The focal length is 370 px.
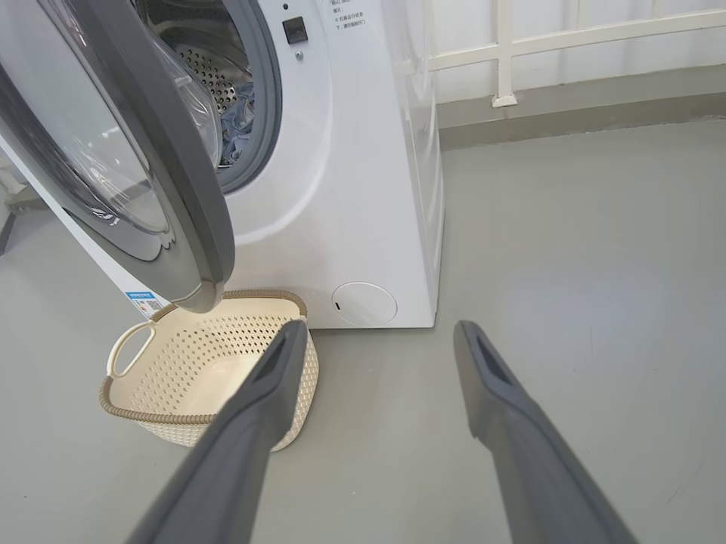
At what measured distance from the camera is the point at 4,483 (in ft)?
1.967

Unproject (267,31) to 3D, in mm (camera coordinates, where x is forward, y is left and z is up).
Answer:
(373, 96, 244)

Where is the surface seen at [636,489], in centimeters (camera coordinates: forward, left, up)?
(38.1, -29.0, -23.1)

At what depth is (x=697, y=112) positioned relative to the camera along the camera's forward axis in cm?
98.7

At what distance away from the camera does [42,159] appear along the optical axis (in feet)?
1.595

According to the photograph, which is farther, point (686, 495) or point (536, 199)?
point (536, 199)

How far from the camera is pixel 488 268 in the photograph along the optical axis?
712 millimetres

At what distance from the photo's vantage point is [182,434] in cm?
46.6

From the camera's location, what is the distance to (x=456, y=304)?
657 millimetres

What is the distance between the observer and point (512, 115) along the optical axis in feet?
3.575

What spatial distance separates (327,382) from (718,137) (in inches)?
44.15

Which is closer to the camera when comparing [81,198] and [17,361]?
[81,198]

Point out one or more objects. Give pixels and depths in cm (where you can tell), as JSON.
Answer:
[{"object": "washing machine door", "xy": [134, 143]}, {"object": "white washing machine", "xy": [352, 174], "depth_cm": 44.3}, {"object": "white railing", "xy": [603, 35], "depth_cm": 95.7}, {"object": "cream basket", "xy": [210, 378], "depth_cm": 66.2}]

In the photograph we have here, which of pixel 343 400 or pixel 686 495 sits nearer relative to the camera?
pixel 686 495

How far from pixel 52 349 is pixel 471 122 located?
123.4cm

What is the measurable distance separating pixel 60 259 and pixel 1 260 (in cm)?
37.1

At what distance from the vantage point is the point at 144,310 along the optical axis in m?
0.722

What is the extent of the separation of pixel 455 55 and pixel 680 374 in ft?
3.096
